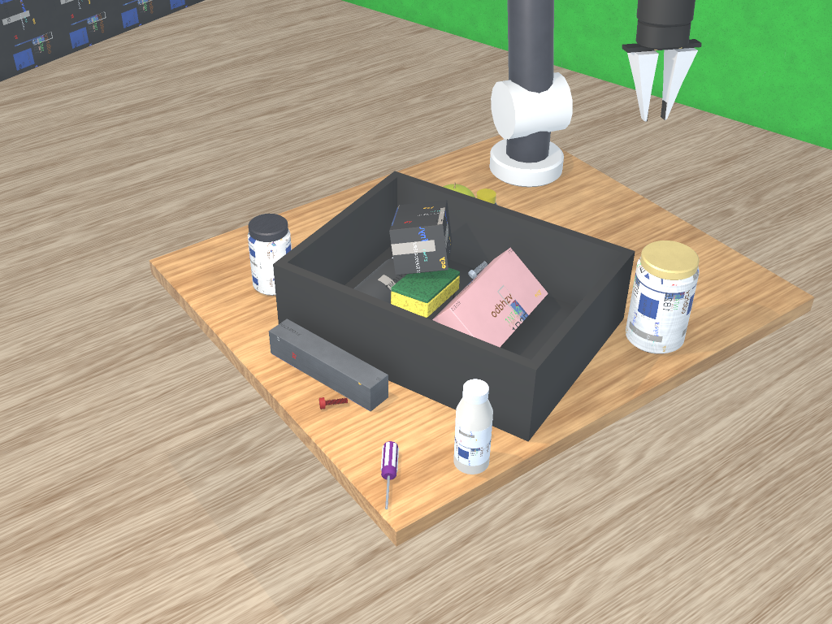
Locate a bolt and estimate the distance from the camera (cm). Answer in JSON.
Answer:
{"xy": [328, 402], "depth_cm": 133.6}

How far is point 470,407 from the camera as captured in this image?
1.19 metres

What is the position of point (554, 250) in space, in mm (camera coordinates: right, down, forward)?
(200, -89, 1483)

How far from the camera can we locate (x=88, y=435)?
2.49m

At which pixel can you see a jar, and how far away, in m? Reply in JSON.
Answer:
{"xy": [266, 249], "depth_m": 1.474}

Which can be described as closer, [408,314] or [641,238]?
[408,314]

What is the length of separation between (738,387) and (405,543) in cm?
100.1

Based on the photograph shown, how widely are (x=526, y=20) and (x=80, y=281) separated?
1.80 metres

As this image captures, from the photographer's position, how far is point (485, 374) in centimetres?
127.5

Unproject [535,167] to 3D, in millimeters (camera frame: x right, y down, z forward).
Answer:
(206, -249, 1772)

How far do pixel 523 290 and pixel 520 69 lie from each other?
1.458 feet

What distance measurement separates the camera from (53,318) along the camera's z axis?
284.5 cm

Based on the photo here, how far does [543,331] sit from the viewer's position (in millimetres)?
1468

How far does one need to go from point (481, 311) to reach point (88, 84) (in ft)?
10.09

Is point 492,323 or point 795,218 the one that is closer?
point 492,323

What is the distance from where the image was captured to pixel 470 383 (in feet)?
3.94

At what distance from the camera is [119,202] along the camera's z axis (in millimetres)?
3323

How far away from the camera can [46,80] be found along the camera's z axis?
4027 millimetres

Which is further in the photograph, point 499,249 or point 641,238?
point 641,238
